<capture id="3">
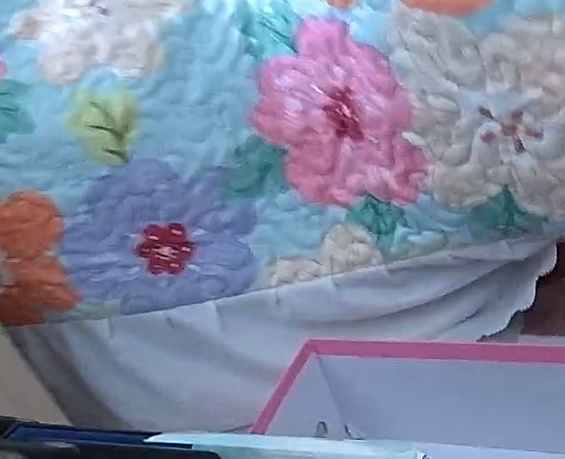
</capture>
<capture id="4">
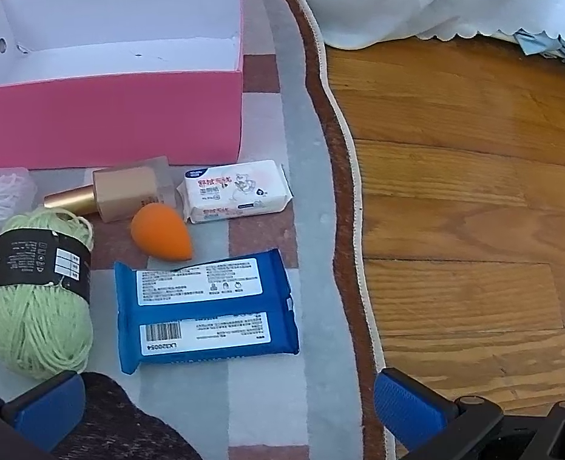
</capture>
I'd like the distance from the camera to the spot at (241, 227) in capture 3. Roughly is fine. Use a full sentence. From the lens, the spot at (241, 227) in capture 3 is about 21 inches away.
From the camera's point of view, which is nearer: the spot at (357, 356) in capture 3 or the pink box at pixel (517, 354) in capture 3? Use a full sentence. Comparing how far the spot at (357, 356) in capture 3 and the pink box at pixel (517, 354) in capture 3 are from the camera, the nearer is the pink box at pixel (517, 354) in capture 3.
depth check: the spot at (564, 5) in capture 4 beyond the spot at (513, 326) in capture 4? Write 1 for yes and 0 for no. 1
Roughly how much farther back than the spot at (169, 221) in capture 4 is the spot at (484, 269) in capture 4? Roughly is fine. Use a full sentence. From the camera, the spot at (484, 269) in capture 4 is more distant than the spot at (169, 221) in capture 4 by 2 inches.
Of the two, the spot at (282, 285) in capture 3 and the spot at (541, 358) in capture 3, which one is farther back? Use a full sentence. As for the spot at (282, 285) in capture 3 and the spot at (541, 358) in capture 3, the farther away is the spot at (282, 285) in capture 3.
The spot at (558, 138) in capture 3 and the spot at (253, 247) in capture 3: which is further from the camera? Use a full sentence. Comparing how far the spot at (558, 138) in capture 3 and the spot at (253, 247) in capture 3 are from the camera, the farther is the spot at (253, 247) in capture 3.
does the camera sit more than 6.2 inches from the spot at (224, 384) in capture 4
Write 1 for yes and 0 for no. 1
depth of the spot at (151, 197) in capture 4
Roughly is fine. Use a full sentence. The spot at (151, 197) in capture 4 is at a depth of 14 inches.
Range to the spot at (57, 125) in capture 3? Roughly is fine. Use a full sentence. The spot at (57, 125) in capture 3 lies at roughly 19 inches from the camera.
